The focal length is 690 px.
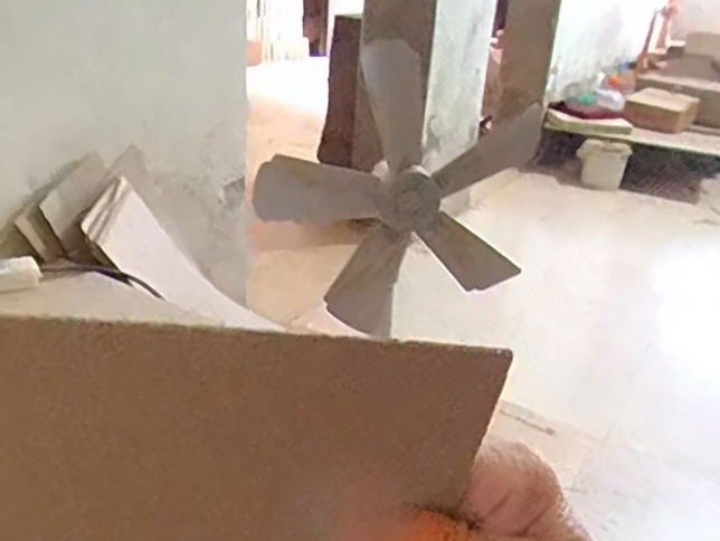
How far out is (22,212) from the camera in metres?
1.01

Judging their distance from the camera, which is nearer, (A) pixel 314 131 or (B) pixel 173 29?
(B) pixel 173 29

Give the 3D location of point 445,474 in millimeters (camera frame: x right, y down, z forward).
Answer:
(28, 66, 223)

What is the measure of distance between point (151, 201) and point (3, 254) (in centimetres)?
27.4

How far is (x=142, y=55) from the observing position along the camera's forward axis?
3.628ft

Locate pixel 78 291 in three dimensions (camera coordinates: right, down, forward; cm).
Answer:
(-40.9, 3.0, 99.8)

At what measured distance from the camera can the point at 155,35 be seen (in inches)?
43.75

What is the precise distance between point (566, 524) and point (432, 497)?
0.04m

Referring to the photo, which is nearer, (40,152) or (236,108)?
(40,152)

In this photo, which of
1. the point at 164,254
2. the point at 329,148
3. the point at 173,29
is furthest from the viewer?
the point at 329,148

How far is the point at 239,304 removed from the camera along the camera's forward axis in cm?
145.4

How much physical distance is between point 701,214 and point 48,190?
237.1 cm

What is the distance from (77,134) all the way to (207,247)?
37.6 centimetres

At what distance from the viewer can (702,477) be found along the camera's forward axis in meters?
1.28

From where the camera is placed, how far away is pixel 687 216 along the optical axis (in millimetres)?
2583

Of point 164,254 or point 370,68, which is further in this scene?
point 164,254

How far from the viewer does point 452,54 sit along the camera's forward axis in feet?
6.85

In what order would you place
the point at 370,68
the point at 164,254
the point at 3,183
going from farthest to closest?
1. the point at 164,254
2. the point at 3,183
3. the point at 370,68

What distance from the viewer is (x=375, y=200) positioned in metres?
0.89

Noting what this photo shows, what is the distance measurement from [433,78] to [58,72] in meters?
1.30

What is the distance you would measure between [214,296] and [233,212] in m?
0.18

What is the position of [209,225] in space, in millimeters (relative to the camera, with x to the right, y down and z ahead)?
(-298, -90, 1357)

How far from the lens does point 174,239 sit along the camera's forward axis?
1.27m
